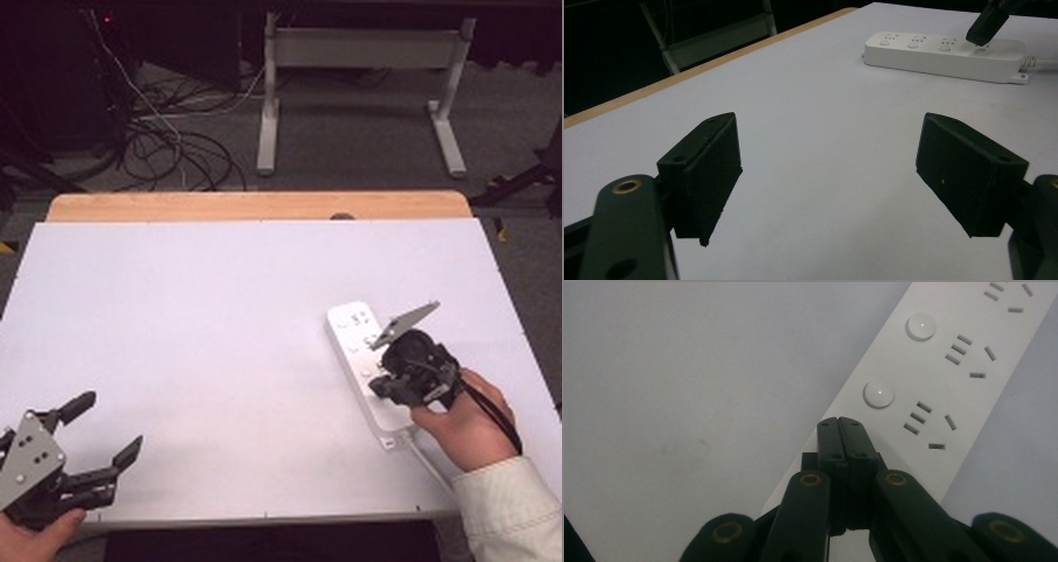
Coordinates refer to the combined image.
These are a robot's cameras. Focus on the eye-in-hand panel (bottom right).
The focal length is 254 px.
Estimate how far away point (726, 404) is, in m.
0.16
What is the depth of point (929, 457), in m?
0.12
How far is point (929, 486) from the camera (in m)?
0.12
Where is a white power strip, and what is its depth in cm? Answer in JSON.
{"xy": [937, 392], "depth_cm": 12.4}
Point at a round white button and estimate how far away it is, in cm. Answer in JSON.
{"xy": [879, 393], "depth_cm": 12.3}
